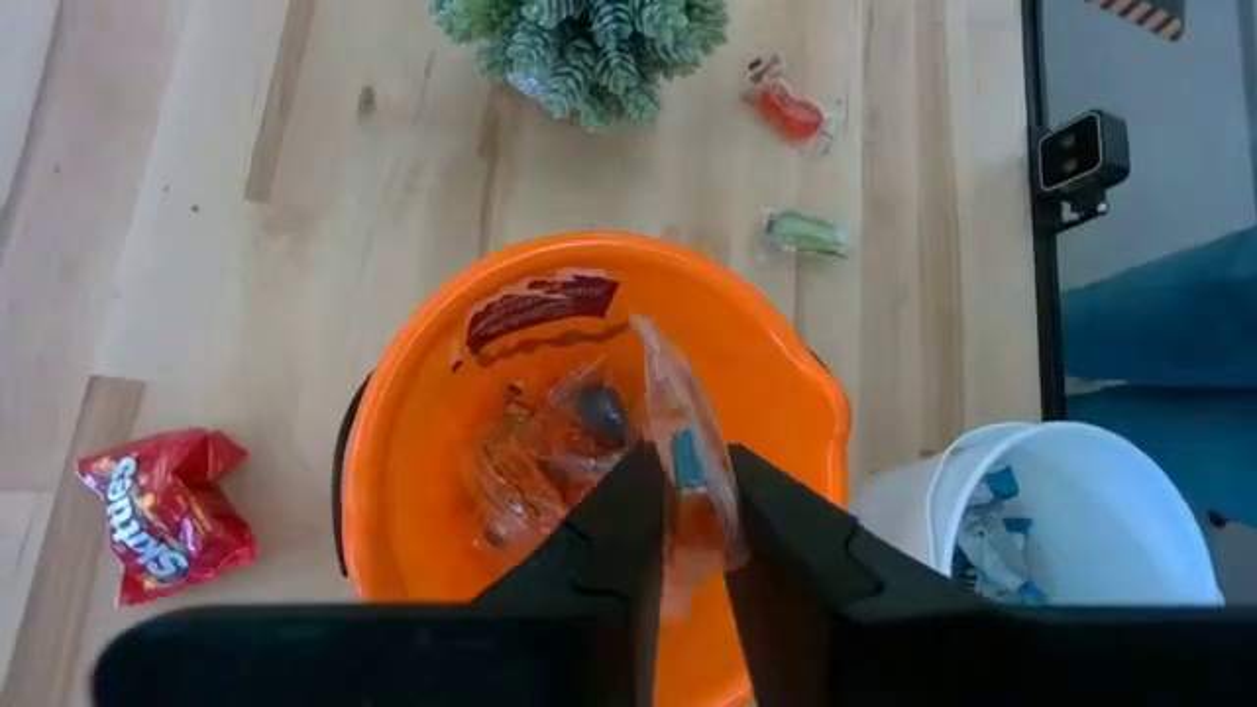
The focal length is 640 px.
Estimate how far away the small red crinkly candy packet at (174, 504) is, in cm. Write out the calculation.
Real size ~ 6.5 cm
Endpoints: (153, 437), (199, 581)
Apparent size = sqrt((199 - 153)**2 + (581 - 437)**2) = 151 px
Distance from the camera = focal length * real size / apparent size = 640 * 6.5 / 151 = 27.5 cm
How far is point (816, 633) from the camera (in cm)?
6.5
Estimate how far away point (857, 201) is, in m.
0.415
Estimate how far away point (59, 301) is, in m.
0.287
